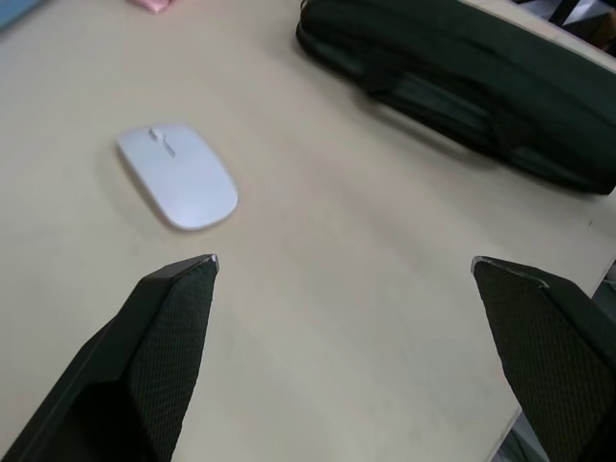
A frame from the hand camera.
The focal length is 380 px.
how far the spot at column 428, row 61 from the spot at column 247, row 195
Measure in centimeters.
approximately 23.0 centimeters

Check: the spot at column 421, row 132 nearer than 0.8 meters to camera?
yes

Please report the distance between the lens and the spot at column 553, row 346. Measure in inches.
approximately 2.7 inches

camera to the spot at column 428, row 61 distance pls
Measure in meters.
approximately 0.363 meters

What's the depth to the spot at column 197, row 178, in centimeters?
approximately 27.0 centimeters

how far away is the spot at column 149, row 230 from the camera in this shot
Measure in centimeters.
approximately 24.3 centimeters

